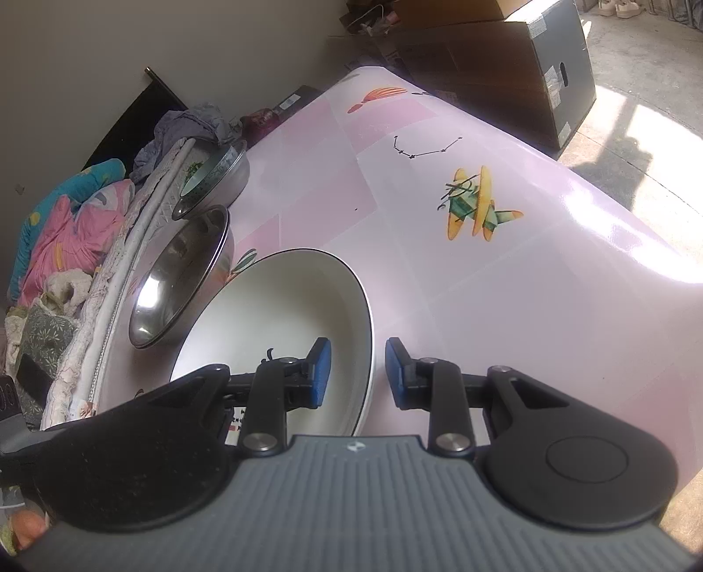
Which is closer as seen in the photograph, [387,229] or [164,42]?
[387,229]

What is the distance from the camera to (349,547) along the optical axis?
0.033 metres

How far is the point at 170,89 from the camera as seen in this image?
5.037ft

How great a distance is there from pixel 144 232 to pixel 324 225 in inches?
33.86

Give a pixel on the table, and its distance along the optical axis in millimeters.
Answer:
[505,286], 164 millimeters

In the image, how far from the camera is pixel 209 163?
50.5 cm

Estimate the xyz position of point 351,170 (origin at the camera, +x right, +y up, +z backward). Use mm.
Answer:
(-5, 98, -318)

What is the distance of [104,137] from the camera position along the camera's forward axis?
1.525 metres

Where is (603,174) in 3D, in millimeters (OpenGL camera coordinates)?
(666, 255, -677)

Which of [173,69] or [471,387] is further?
[173,69]

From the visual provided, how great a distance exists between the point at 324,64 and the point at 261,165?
159.5 cm

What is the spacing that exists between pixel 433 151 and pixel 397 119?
0.097 meters

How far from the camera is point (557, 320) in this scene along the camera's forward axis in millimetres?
137

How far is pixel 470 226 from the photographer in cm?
19.9

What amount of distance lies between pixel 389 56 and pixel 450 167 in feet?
5.089

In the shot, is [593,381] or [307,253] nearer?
[593,381]

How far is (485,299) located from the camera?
0.166 m

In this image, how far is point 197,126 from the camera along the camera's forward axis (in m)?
1.452
